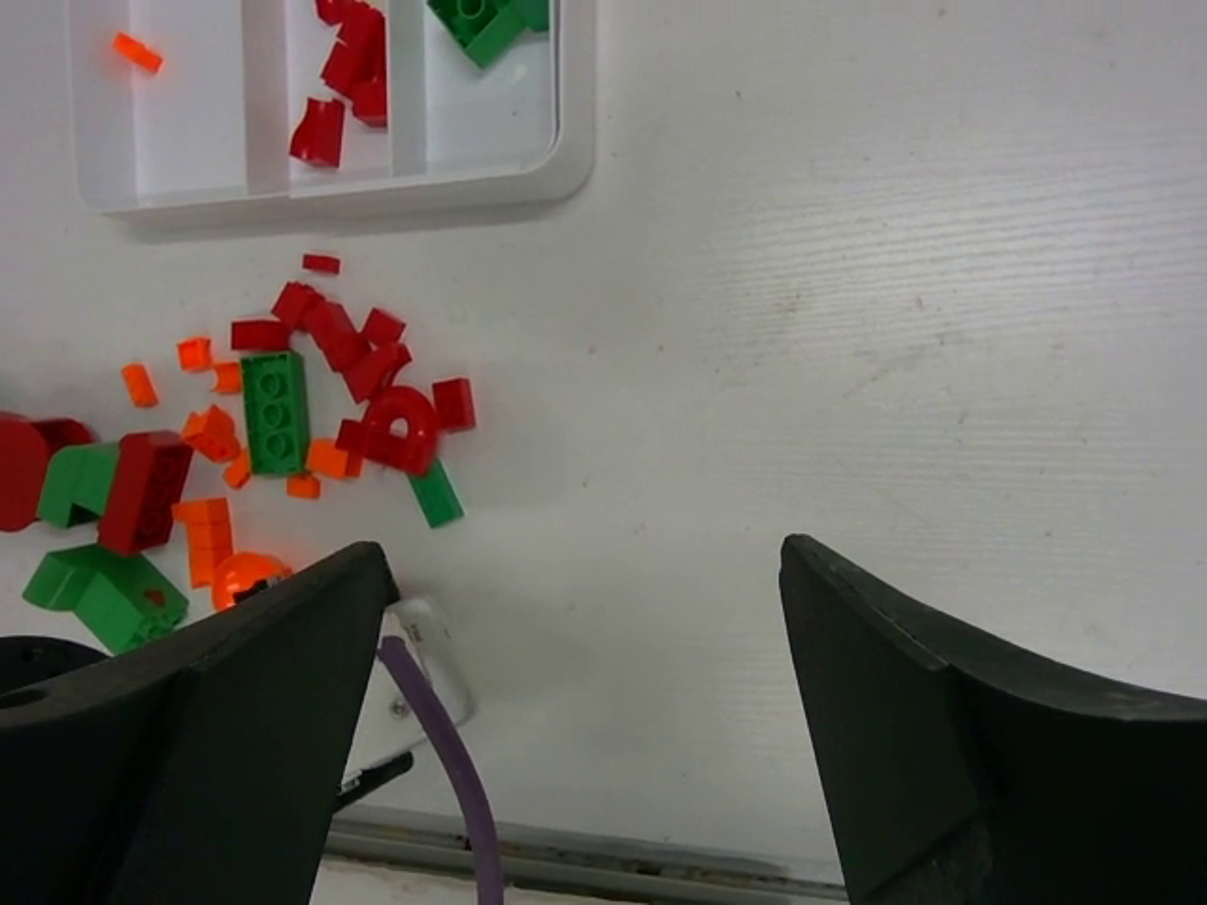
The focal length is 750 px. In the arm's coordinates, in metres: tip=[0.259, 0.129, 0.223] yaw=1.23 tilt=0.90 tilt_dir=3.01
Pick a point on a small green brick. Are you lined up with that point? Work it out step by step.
Small green brick: at (274, 406)
Spot straight below the gripper: (715, 499)
Gap right in the picture ≈ -0.230 m
Gap up in the picture ≈ 0.050 m
Picture right, in the arm's axes = (cos(yaw), sin(yaw)) = (cos(1.23), sin(1.23)) = (0.334, 0.942)
Picture up, in the arm's axes = (-sin(yaw), cos(yaw)) = (-0.942, 0.334)
Move = gap right * picture right + gap up * picture up = -0.230 * (0.334, 0.942) + 0.050 * (-0.942, 0.334) = (-0.124, -0.200) m
Goal = tip + move = (0.259, 0.129) + (-0.124, -0.200) = (0.135, -0.071) m
Length of the move = sqrt((-0.124)^2 + (-0.200)^2) = 0.235 m
Lined up (within 0.02 m)? 0.235 >= 0.02, so no
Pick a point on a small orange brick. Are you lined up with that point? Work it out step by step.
Small orange brick: at (298, 485)
Spot straight below the gripper: (715, 499)
Gap right in the picture ≈ -0.218 m
Gap up in the picture ≈ 0.008 m
Picture right, in the arm's axes = (cos(yaw), sin(yaw)) = (cos(1.23), sin(1.23)) = (0.334, 0.942)
Picture up, in the arm's axes = (-sin(yaw), cos(yaw)) = (-0.942, 0.334)
Move = gap right * picture right + gap up * picture up = -0.218 * (0.334, 0.942) + 0.008 * (-0.942, 0.334) = (-0.080, -0.203) m
Goal = tip + move = (0.259, 0.129) + (-0.080, -0.203) = (0.179, -0.074) m
Length of the move = sqrt((-0.080)^2 + (-0.203)^2) = 0.218 m
Lined up (within 0.02 m)? 0.218 >= 0.02, so no
